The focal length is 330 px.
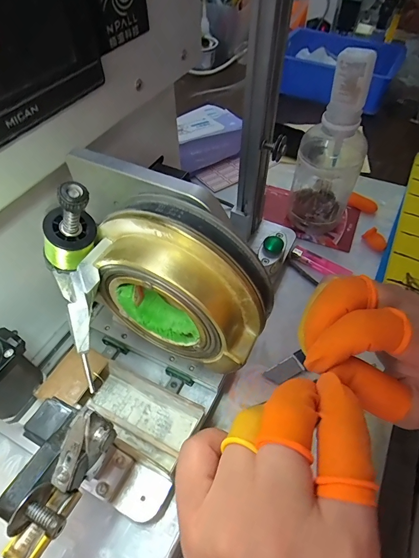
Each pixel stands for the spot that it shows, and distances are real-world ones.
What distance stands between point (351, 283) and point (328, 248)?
288 millimetres

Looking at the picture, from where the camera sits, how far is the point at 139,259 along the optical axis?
173 mm

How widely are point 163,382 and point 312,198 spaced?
0.299 metres

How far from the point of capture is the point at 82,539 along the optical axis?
0.838 ft

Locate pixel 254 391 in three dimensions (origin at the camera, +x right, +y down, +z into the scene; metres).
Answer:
(0.044, 0.110, 0.320)

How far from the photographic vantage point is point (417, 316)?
6.04 inches

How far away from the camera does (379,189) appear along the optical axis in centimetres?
50.0

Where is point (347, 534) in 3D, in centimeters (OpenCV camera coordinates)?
(4.2, 7.8, 9.9)

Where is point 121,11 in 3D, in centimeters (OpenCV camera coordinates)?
(-5.7, -17.4, 22.2)

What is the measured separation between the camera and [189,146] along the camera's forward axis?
1.631ft

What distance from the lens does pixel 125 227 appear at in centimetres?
18.8

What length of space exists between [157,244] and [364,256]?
335mm

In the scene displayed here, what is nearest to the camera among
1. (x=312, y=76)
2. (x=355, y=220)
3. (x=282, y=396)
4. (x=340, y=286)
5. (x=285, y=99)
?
(x=282, y=396)

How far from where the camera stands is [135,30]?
0.240 m

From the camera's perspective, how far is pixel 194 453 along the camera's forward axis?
13.5 centimetres

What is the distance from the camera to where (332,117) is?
1.136 feet

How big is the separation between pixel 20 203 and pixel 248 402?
0.850 feet

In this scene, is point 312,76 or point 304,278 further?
point 312,76

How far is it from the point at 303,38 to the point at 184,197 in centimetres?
70.7

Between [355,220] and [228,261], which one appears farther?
[355,220]

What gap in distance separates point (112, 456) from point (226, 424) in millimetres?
101

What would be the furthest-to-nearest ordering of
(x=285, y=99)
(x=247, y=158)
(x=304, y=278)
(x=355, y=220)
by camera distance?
(x=285, y=99) > (x=355, y=220) > (x=304, y=278) > (x=247, y=158)

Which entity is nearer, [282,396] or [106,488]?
[282,396]
